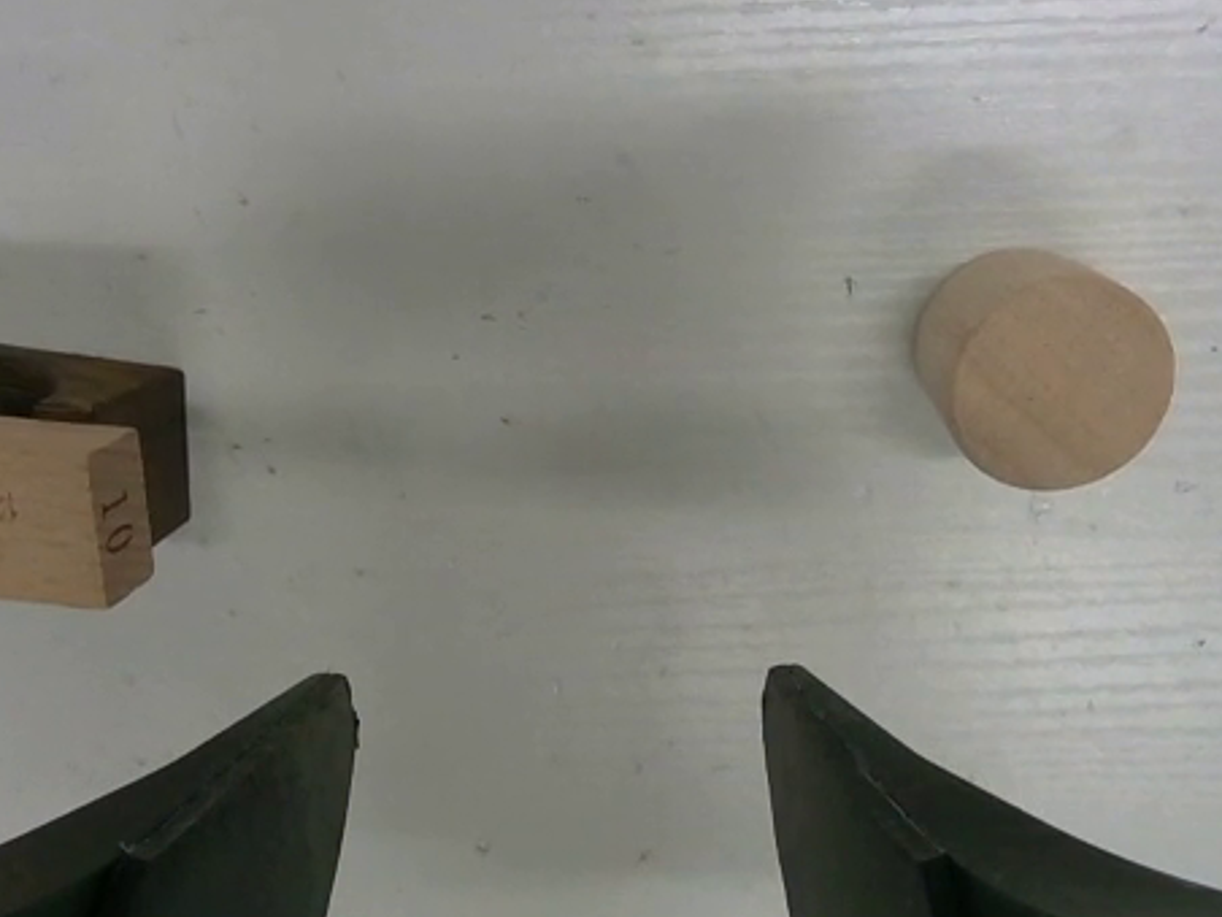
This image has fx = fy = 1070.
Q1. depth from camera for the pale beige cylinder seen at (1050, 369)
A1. 13.9 cm

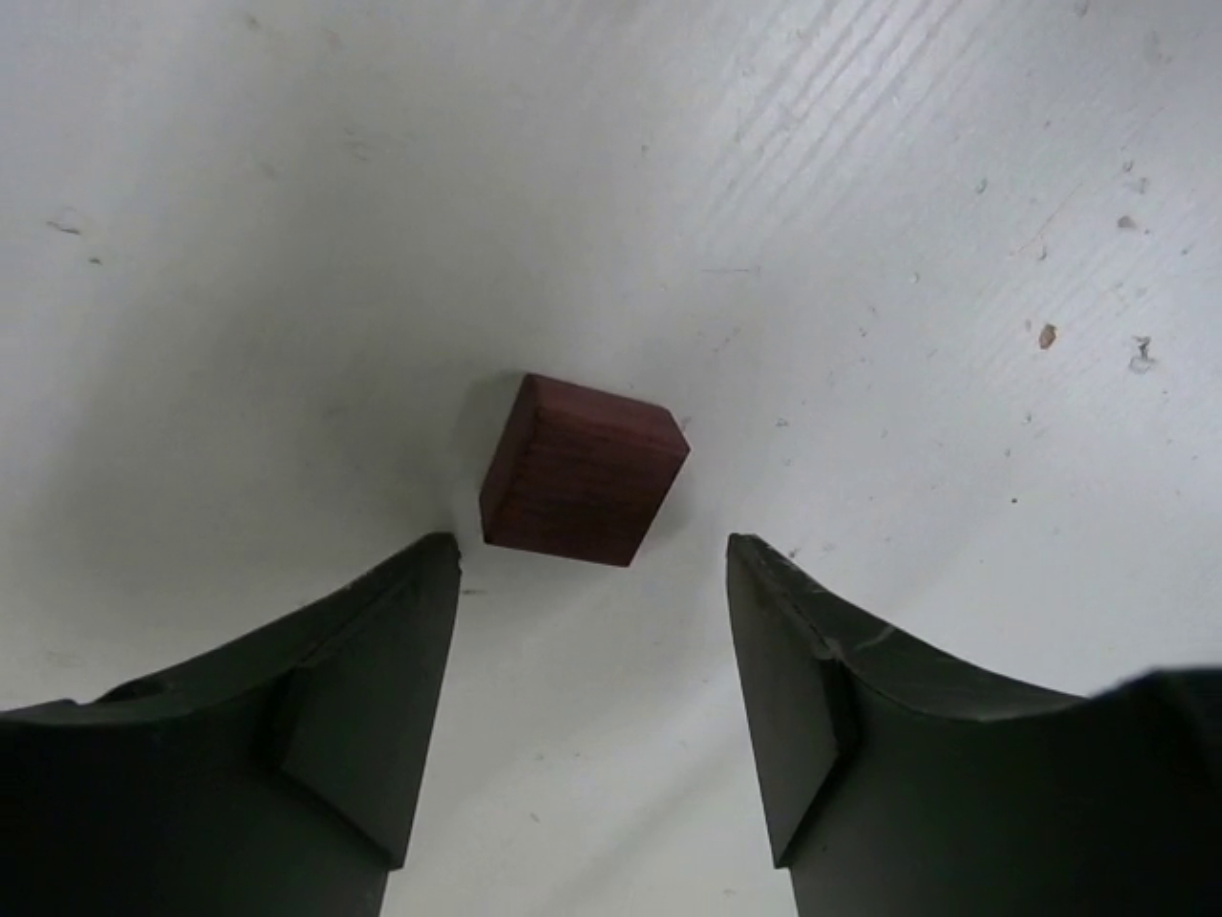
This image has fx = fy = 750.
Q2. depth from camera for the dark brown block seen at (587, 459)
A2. 12.8 cm

